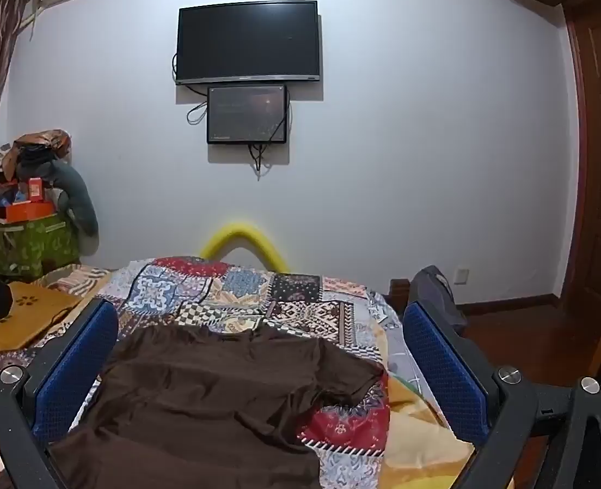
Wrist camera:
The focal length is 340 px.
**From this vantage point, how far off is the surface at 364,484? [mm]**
~335 mm.

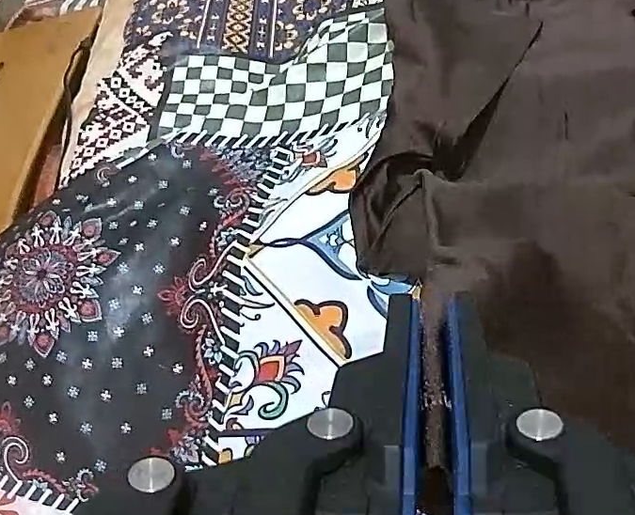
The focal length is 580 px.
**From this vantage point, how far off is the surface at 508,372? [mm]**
~91 mm.

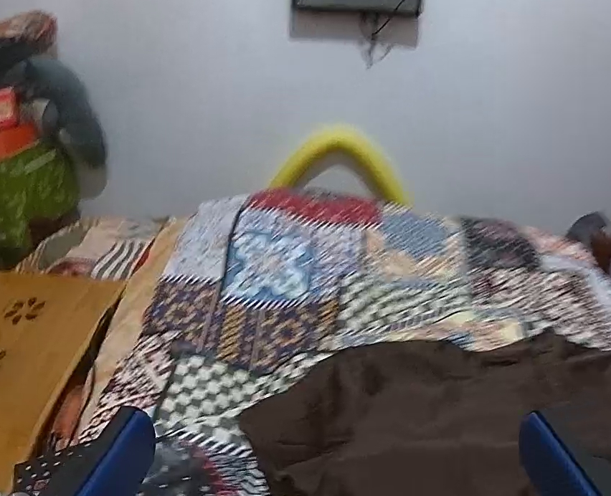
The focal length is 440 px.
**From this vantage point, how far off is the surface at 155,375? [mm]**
~494 mm.

